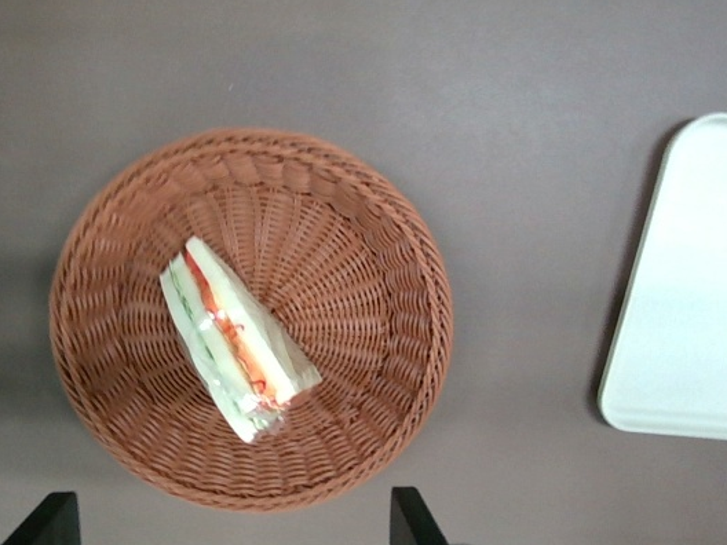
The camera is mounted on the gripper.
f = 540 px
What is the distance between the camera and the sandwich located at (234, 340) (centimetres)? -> It's 34.8 cm away.
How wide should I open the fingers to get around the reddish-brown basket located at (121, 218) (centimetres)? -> It's about 29.0 cm across.
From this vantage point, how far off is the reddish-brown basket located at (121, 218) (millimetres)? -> 376 mm from the camera.
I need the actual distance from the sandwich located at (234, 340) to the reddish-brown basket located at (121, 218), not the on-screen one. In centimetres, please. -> About 12.3 cm, straight-line.
